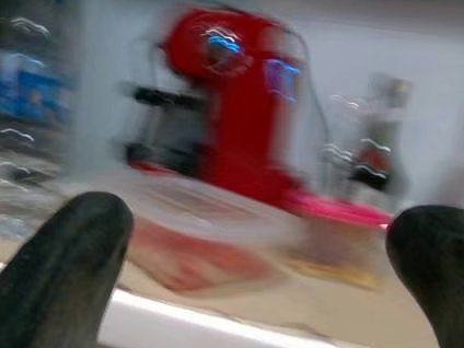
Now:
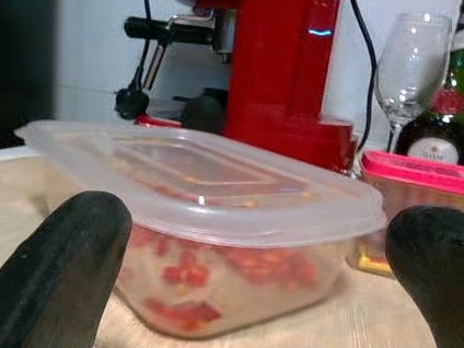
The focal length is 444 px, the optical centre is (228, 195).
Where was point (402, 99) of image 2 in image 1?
[346, 158]
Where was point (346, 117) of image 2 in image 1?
[304, 169]
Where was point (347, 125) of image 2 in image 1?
[304, 177]
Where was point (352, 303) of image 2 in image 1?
[289, 288]
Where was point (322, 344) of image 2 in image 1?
[268, 304]
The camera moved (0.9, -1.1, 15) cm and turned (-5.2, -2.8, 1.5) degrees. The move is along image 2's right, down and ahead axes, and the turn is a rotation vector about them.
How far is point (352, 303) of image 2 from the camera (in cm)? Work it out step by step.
Match in image 1: (289, 288)
Lens distortion: small
Without the rotation = (289, 288) rotated by (5.2, 2.8, -1.5) degrees = (312, 245)
Disparity in y = 245 − 303 = -58 px
Pixels from centre = 245 − 195 = 50 px
Depth = (focal length × move down − pixels from centre × move ahead) / disparity = (444 × (-1.1) − 50 × 15) / (-58) = (-488.4 − 750) / (-58) = -1238.4 / (-58) = 21.4 cm
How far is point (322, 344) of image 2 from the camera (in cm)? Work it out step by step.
Match in image 1: (268, 304)
Lens distortion: small
Without the rotation = (268, 304) rotated by (5.2, 2.8, -1.5) degrees = (291, 261)
Disparity in y = 261 − 344 = -83 px
Pixels from centre = 261 − 195 = 66 px
Depth = (focal length × move down − pixels from centre × move ahead) / disparity = (444 × (-1.1) − 66 × 15) / (-83) = (-488.4 − 990) / (-83) = -1478.4 / (-83) = 17.8 cm
